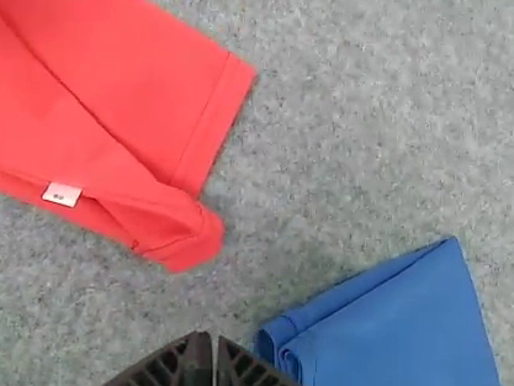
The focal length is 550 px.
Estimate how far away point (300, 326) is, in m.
0.328
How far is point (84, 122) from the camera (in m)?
0.289
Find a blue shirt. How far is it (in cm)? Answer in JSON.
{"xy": [398, 370], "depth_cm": 36.5}
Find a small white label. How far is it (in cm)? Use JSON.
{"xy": [62, 193], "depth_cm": 28.1}
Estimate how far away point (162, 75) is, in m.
0.311
